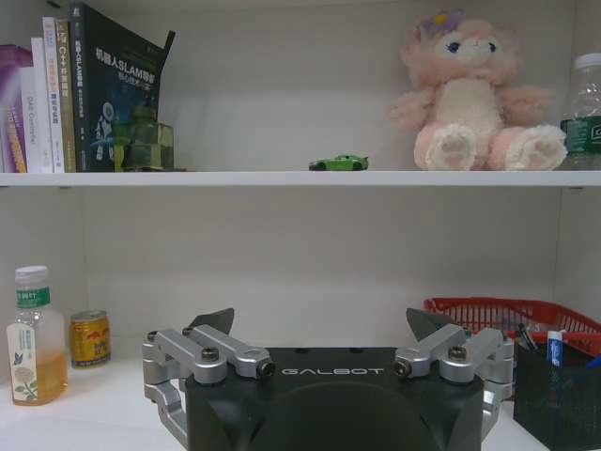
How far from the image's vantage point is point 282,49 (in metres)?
0.704

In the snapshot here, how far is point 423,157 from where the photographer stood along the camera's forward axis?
505 millimetres

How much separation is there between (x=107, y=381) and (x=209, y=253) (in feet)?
0.946

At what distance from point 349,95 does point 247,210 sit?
299mm

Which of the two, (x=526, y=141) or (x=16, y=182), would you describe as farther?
(x=16, y=182)

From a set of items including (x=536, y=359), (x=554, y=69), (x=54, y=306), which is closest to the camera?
(x=536, y=359)

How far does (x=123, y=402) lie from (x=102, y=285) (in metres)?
0.324

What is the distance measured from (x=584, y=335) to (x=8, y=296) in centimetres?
90.5

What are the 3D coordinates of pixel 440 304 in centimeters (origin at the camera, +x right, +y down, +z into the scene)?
(26.5, 13.9, 70.4)

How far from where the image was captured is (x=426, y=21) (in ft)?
2.001

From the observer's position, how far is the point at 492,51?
0.562 metres

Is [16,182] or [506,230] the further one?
[506,230]

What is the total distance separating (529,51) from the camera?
0.658 meters

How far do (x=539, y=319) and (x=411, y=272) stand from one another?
24.5 cm

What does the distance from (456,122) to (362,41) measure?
265mm

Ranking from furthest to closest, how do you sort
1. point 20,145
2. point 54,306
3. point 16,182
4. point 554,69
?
point 54,306 → point 554,69 → point 20,145 → point 16,182

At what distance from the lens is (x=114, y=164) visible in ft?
2.074

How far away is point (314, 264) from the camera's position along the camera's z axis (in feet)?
2.438

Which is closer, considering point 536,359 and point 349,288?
point 536,359

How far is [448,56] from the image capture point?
567 millimetres

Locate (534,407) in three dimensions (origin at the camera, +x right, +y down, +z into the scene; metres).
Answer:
(0.303, 0.228, 0.478)

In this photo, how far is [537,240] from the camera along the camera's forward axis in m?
0.694

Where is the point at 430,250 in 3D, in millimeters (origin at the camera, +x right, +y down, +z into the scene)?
(248, 36, 716)
